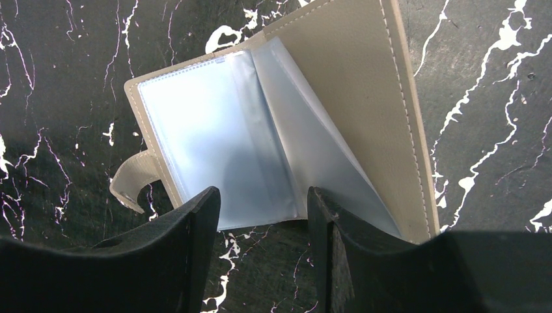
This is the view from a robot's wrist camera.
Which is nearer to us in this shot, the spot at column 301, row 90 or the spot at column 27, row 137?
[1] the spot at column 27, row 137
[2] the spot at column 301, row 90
[2] the spot at column 301, row 90
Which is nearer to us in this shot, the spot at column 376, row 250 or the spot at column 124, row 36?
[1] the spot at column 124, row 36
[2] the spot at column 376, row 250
[2] the spot at column 376, row 250
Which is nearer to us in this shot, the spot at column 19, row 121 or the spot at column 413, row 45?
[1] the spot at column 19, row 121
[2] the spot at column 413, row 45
[2] the spot at column 413, row 45
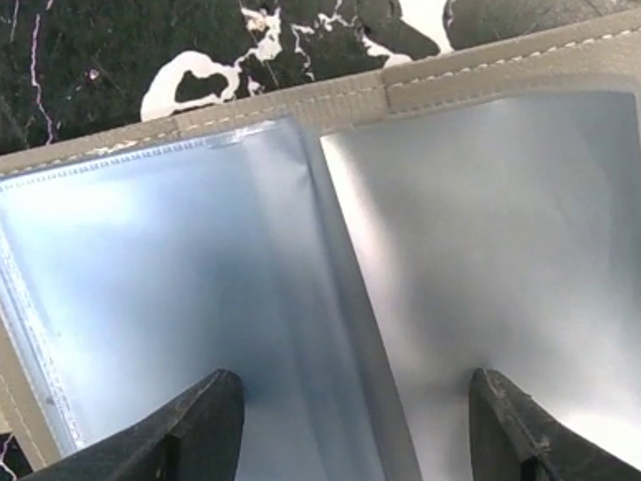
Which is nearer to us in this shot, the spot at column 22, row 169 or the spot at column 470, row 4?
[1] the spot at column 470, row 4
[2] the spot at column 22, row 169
[1] the spot at column 470, row 4
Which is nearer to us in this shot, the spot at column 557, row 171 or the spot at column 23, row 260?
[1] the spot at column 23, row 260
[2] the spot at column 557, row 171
[2] the spot at column 557, row 171
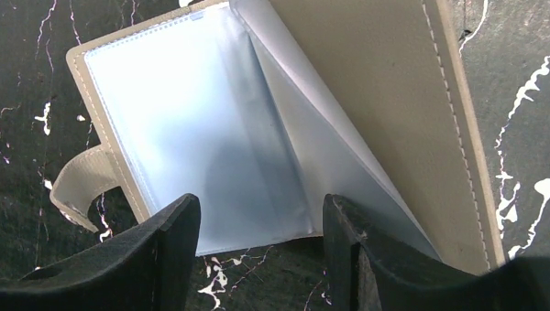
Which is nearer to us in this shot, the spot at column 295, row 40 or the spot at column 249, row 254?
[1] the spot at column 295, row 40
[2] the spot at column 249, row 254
[1] the spot at column 295, row 40
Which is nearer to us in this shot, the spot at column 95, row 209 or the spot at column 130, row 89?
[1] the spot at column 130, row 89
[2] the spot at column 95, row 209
[1] the spot at column 130, row 89
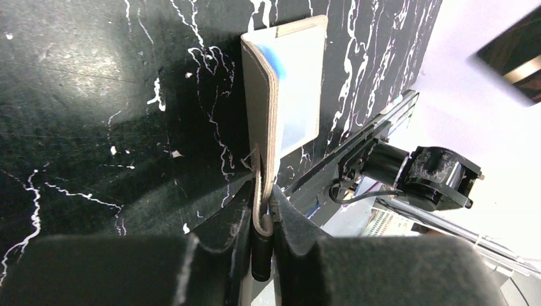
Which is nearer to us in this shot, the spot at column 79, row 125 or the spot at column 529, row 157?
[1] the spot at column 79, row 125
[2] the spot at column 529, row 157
[1] the spot at column 79, row 125
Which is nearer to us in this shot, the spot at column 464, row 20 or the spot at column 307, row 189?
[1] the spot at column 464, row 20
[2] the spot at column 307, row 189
[2] the spot at column 307, row 189
